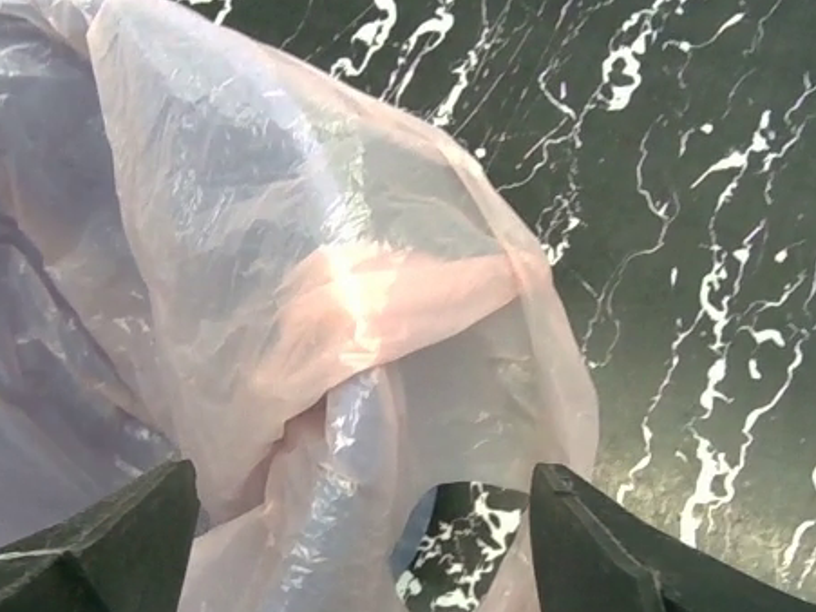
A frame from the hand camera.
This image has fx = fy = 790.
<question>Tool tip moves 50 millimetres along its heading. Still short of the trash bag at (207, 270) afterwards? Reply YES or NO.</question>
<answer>YES</answer>
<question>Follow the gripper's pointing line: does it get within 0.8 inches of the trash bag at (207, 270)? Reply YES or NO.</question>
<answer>NO</answer>
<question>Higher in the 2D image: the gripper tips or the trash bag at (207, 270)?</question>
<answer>the trash bag at (207, 270)</answer>
